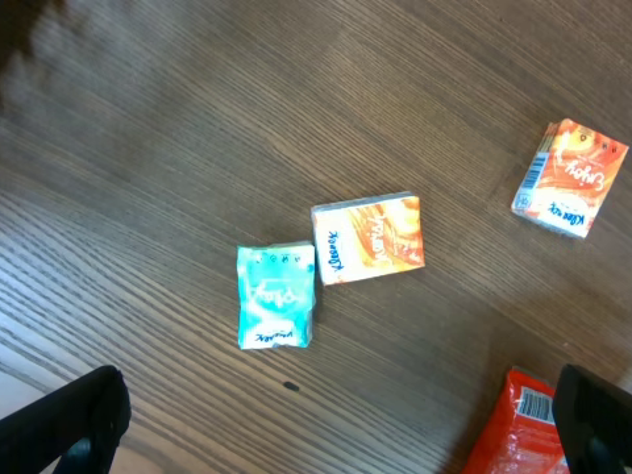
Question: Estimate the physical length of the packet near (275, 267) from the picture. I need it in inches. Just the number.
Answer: 2.7

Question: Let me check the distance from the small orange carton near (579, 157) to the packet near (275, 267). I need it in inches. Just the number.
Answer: 8.8

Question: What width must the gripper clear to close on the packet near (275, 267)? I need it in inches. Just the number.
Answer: 1.9

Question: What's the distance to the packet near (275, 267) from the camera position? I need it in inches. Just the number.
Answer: 10.8

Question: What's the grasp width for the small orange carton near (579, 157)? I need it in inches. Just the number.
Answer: 2.2

